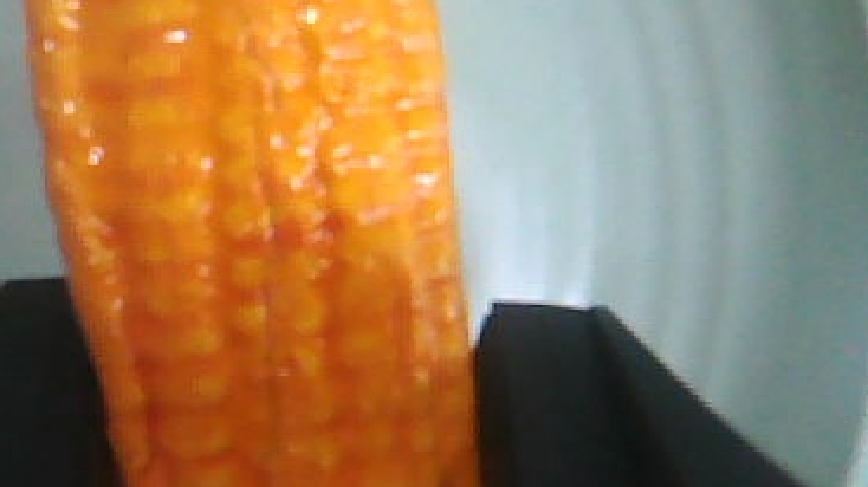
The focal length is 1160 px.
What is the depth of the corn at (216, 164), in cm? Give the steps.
Real size ~ 3.4 cm
Endpoints: (48, 186), (445, 135)
Apparent size = sqrt((445 - 48)**2 + (186 - 135)**2) = 400 px
Depth = focal length * real size / apparent size = 1160 * 3.4 / 400 = 9.9 cm
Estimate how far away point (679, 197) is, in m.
0.16
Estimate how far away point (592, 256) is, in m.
0.16
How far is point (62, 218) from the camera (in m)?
0.09
